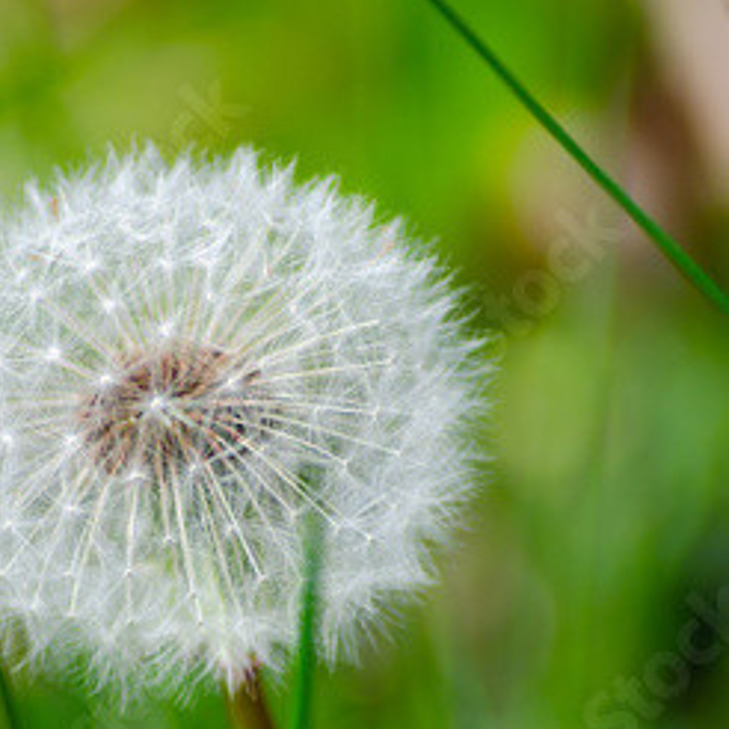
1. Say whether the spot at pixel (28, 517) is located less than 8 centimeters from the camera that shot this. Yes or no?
no
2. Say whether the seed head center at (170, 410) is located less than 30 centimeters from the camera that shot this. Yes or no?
yes
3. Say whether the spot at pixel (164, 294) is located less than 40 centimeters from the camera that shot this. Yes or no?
yes
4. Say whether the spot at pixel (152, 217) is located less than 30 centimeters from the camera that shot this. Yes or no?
yes
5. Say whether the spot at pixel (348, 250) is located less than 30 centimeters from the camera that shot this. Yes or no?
yes
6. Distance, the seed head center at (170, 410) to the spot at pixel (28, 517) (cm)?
approximately 1.6 centimeters
